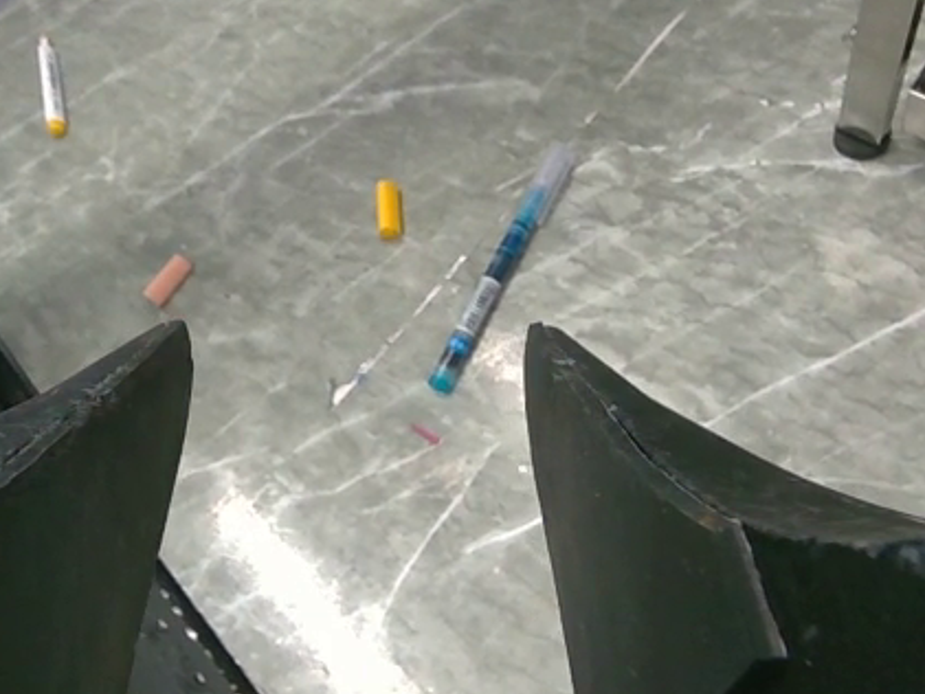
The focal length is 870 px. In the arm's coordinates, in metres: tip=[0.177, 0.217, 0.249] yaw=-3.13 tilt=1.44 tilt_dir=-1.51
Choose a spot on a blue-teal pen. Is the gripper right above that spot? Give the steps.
Blue-teal pen: pixel (545, 189)
Where the gripper would land: (599, 588)
Error right in the picture ≈ -0.002 m
Error up in the picture ≈ 0.187 m
Picture right, in the arm's axes = (cos(yaw), sin(yaw)) = (cos(-3.13), sin(-3.13)) = (-1.000, -0.012)
Picture up, in the arm's axes = (-sin(yaw), cos(yaw)) = (0.012, -1.000)
Move = error right * picture right + error up * picture up = -0.002 * (-1.000, -0.012) + 0.187 * (0.012, -1.000) = (0.004, -0.187) m
New position = tip + move = (0.177, 0.217) + (0.004, -0.187) = (0.181, 0.030) m
Distance to move = sqrt(0.004^2 + (-0.187)^2) = 0.187 m
Lined up (within 0.02 m)? 0.187 >= 0.02, so no
